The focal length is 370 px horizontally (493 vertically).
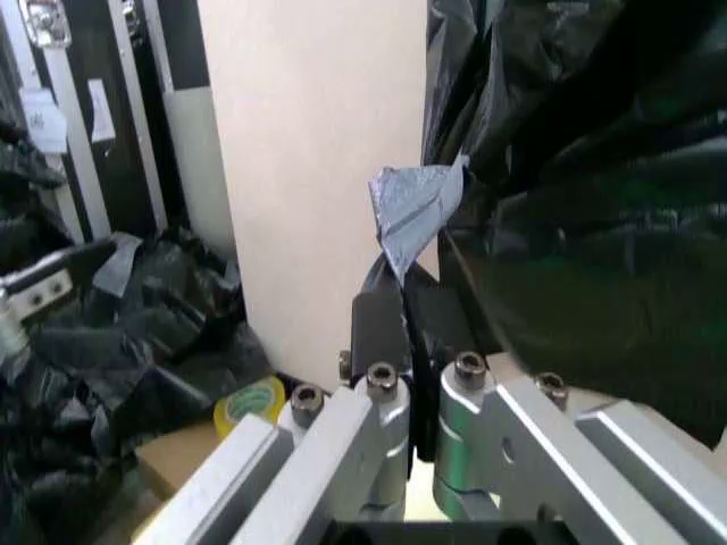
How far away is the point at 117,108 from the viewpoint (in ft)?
3.015

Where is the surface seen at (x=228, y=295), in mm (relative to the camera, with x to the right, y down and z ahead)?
(-311, 39, 872)

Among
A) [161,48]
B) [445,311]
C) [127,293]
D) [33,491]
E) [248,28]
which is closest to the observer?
[445,311]

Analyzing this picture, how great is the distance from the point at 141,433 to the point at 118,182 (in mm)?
536

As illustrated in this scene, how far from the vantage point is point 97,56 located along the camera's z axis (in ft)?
2.894

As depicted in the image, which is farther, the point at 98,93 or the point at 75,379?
the point at 98,93

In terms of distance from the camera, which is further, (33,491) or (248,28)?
(248,28)

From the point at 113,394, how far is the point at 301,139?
1.539 feet

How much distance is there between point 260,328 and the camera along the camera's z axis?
0.789 metres

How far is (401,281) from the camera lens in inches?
4.98

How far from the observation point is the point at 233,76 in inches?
25.25

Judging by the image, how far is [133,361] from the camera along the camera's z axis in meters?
0.673

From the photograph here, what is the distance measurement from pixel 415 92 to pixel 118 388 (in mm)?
621

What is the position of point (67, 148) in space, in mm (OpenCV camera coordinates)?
(-679, -218, 845)

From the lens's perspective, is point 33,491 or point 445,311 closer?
point 445,311

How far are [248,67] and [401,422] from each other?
25.04 inches

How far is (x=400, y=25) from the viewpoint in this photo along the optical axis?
456 mm

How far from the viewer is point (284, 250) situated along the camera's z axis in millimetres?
684

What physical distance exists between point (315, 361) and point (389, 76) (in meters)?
0.418

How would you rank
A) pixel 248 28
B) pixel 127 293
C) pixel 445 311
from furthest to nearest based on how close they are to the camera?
pixel 127 293, pixel 248 28, pixel 445 311

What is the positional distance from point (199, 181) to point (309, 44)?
661 mm

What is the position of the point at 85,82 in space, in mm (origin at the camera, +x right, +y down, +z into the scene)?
(-653, -341, 866)

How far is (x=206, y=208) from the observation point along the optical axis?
3.559ft
